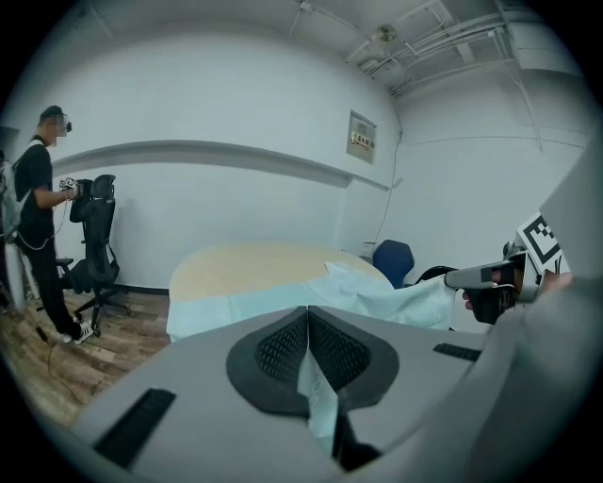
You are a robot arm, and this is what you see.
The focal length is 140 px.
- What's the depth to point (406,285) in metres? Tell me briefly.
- From the lens, point (406,285) is about 1.35 metres away.
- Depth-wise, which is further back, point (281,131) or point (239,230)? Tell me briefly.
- Depth comparison of point (281,131) and point (239,230): the farther is point (239,230).
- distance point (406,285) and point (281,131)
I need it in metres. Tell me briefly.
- The actual distance between point (406,285) and point (281,131) is close to 1.98 metres.
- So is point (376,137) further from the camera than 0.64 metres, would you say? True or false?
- true
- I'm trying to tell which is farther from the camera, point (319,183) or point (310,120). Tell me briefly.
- Looking at point (319,183) and point (310,120), the one further back is point (319,183).
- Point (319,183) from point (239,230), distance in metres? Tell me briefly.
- Point (319,183) and point (239,230) are 0.94 metres apart.
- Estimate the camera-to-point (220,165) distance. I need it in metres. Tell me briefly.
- From the viewpoint of this photo, point (220,165) is 1.04 metres away.
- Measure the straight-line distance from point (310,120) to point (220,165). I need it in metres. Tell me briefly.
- In the real scene, point (310,120) and point (220,165) are separated by 0.89 metres, point to point.
